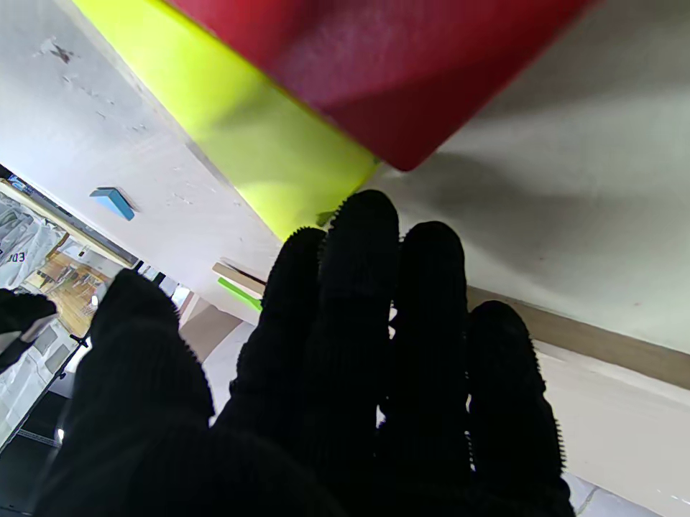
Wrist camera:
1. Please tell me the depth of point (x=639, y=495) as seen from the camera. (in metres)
I'd estimate 0.276 m.
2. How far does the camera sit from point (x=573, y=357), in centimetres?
The depth is 11.9 cm.
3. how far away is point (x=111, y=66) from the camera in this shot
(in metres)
Looks like 0.132 m.
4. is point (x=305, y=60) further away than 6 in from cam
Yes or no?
no
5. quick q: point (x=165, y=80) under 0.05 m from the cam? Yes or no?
no
